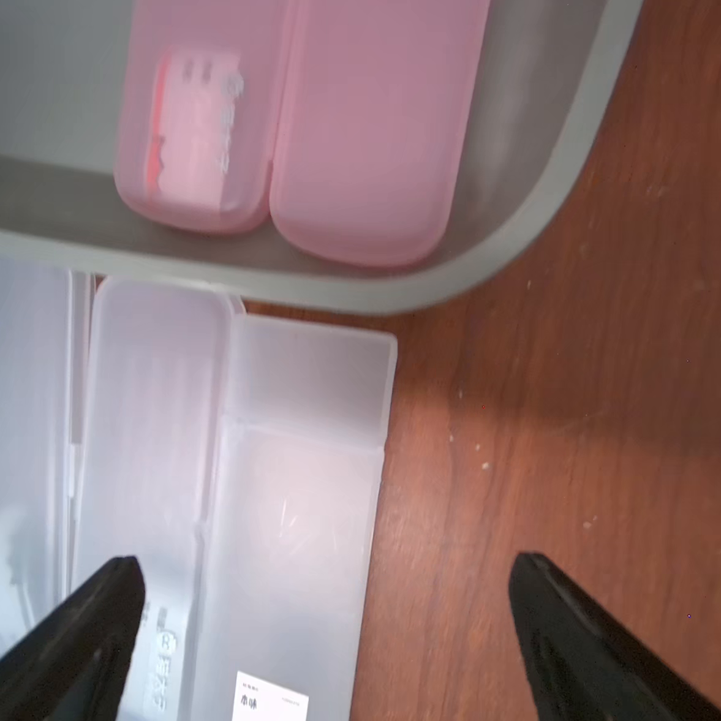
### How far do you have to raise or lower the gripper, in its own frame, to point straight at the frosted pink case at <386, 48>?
up by 0.113 meters

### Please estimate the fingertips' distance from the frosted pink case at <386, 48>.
0.168 meters

